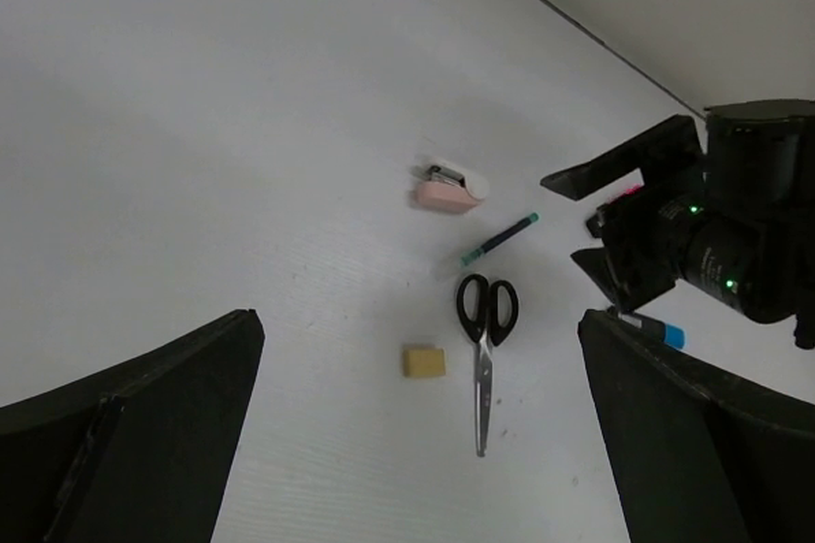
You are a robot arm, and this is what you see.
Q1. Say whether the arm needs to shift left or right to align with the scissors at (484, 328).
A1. right

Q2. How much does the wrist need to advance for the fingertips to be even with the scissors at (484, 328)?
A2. 17.3 cm

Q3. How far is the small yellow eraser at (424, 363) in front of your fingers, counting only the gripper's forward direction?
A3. 12.8 cm

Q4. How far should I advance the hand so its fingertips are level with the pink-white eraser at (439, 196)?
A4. 26.0 cm

